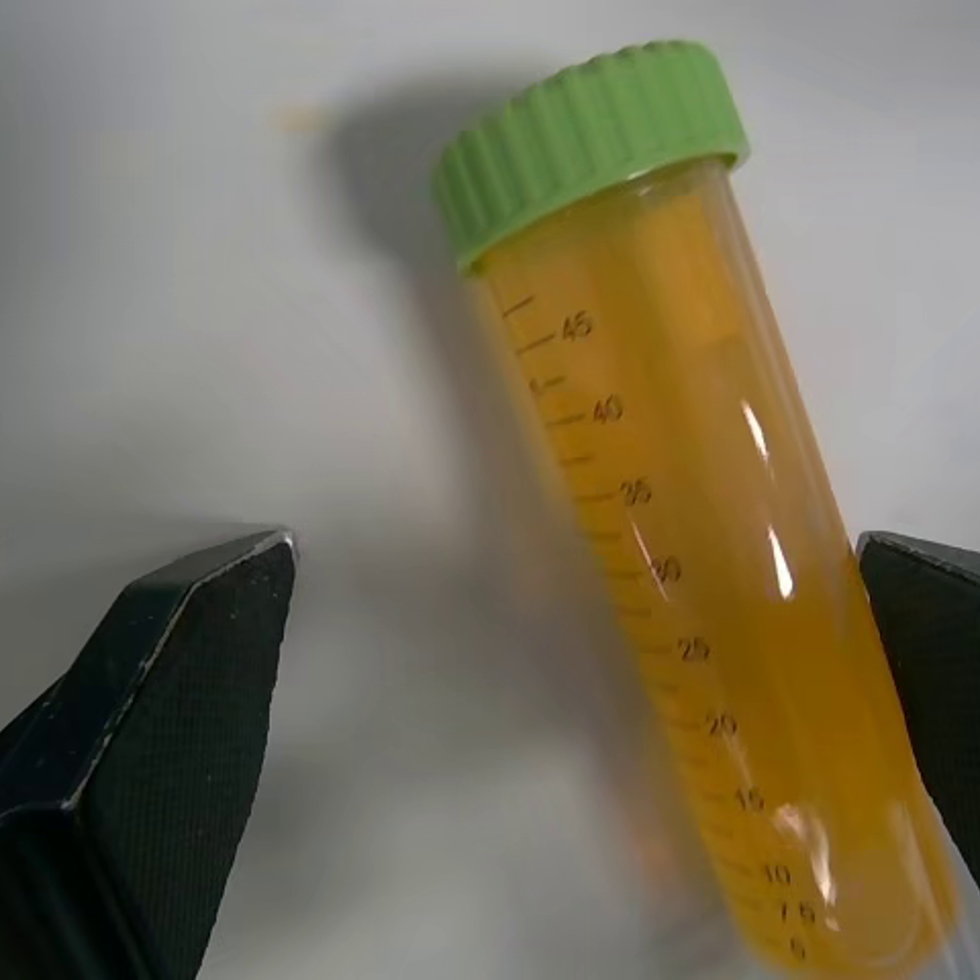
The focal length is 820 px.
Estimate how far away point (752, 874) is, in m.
0.10
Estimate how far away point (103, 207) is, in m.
0.10
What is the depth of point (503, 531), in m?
0.10
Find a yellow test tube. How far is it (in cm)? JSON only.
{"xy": [589, 205], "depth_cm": 8.3}
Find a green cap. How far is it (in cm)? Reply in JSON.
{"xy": [638, 111], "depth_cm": 8.1}
